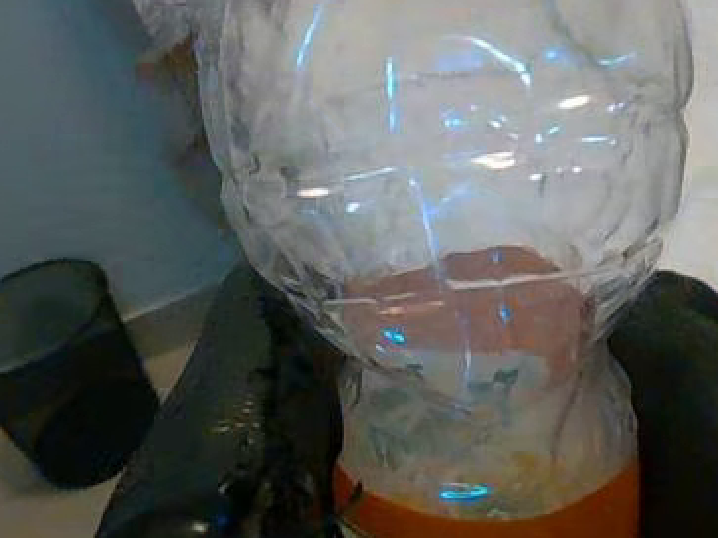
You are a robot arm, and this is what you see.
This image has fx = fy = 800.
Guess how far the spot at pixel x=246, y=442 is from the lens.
6.3 centimetres
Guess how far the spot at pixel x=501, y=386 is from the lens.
6.5 centimetres
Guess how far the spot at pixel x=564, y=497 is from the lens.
6.7 centimetres
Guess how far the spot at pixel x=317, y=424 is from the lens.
7.1 centimetres
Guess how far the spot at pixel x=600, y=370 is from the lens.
7.1 centimetres
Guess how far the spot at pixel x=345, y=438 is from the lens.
7.3 centimetres
